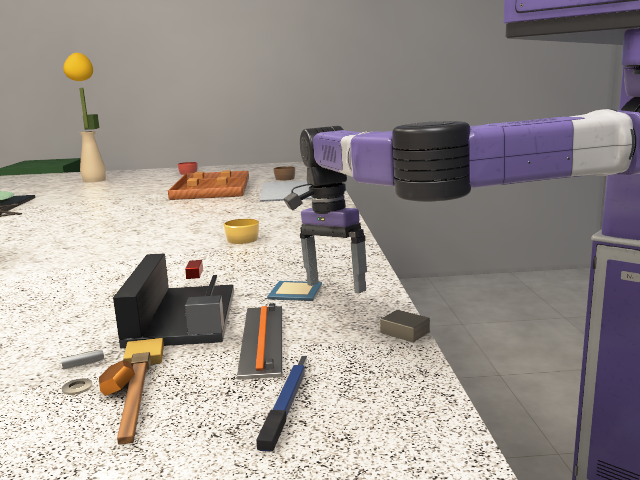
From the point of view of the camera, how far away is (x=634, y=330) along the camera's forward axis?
1453 millimetres

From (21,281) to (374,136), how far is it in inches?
40.36

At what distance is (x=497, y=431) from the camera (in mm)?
2303

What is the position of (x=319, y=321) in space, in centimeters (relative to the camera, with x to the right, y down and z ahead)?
(-0.1, 15.5, 110.9)

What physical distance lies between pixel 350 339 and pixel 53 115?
3283 millimetres

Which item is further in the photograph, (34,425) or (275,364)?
(275,364)

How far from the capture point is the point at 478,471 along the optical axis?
2.209ft

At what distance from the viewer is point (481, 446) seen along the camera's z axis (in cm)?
71.8

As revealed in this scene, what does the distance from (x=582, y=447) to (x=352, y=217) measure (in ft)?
3.464

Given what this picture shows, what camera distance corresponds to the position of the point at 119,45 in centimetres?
357.3

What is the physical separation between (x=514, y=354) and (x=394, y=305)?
6.519 feet

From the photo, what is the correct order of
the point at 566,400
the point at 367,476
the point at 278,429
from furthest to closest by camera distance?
the point at 566,400 → the point at 278,429 → the point at 367,476

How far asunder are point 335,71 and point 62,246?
7.917 feet

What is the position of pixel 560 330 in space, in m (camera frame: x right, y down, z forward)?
(1.307, 0.492, 3.175)

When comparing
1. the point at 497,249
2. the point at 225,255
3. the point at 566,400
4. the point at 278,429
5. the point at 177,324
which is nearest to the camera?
the point at 278,429

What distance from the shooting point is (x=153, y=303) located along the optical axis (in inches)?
44.21

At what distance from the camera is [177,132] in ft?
12.239

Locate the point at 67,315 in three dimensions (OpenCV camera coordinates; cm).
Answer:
(-51.3, 15.3, 118.8)

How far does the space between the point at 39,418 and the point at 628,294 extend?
1.318m

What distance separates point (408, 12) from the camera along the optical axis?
3629 millimetres

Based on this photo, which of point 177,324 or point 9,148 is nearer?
point 177,324

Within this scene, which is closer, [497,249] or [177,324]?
[177,324]

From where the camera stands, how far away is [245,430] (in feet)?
2.529
